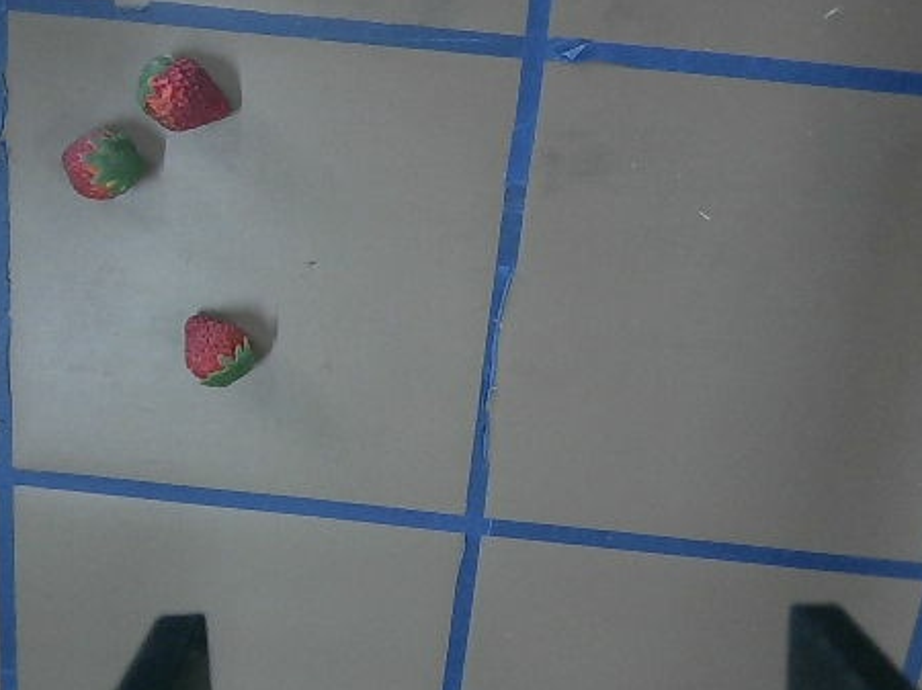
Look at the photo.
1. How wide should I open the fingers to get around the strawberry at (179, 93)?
Around 34 mm.
